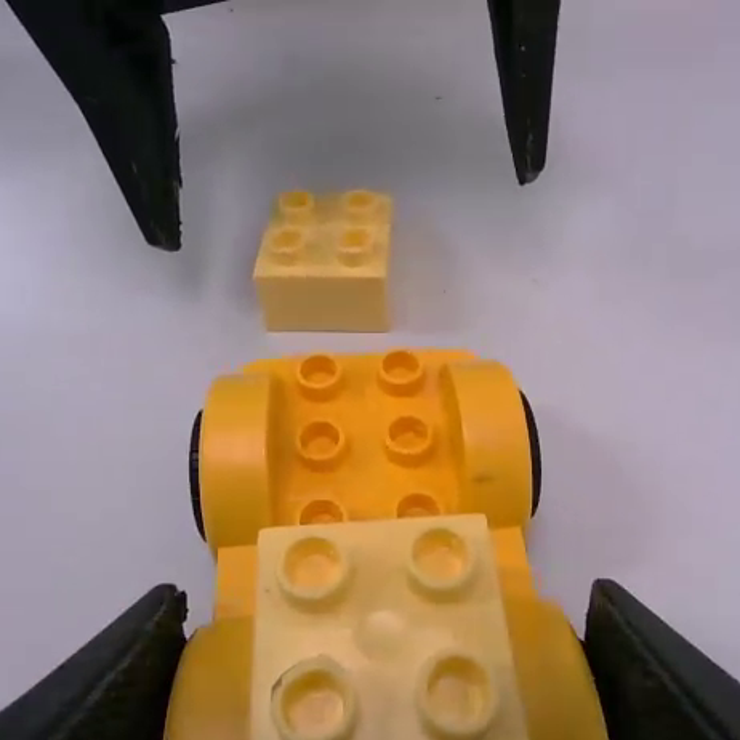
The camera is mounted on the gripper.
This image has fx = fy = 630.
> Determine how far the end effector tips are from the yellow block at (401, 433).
36 mm
